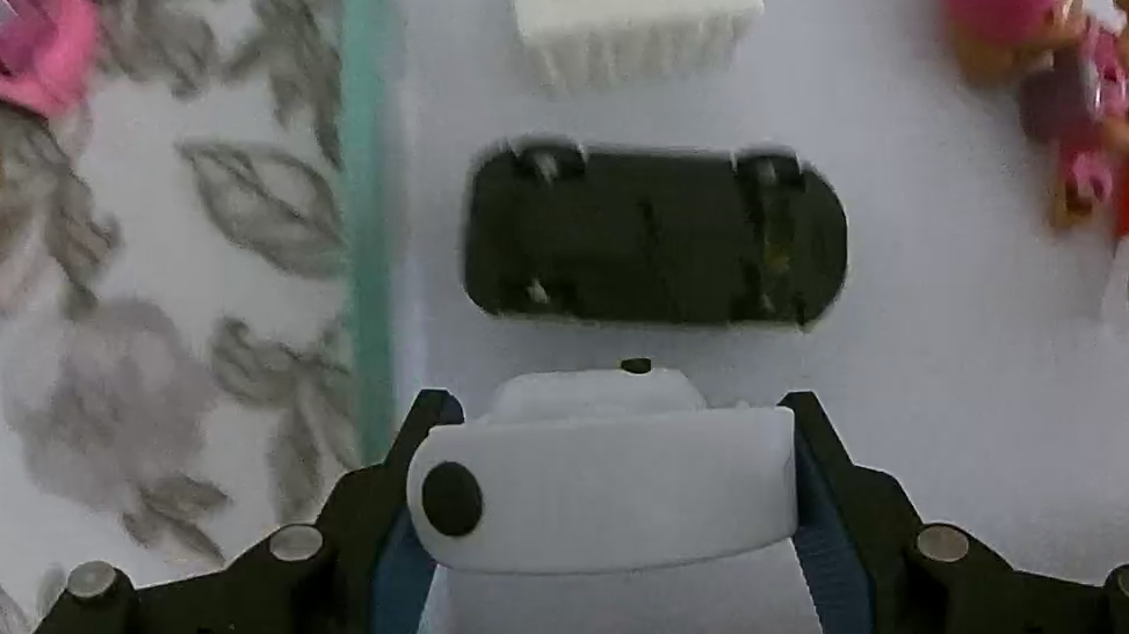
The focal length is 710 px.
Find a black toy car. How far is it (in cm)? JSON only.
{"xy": [636, 238], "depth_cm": 13.5}
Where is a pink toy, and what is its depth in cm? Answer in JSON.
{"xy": [49, 86], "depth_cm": 15.3}
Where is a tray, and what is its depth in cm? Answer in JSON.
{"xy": [964, 363], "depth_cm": 15.8}
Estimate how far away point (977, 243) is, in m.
0.164
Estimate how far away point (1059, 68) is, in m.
0.148
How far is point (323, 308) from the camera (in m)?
0.159
